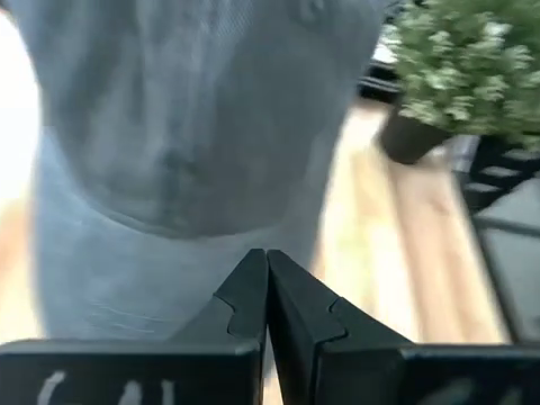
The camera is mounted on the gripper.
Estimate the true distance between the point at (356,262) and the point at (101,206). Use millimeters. Estimated: 283 mm.
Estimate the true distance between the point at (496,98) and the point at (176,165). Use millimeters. Estimated: 306 mm.
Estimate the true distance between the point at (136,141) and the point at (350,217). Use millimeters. Estimated: 311 mm.
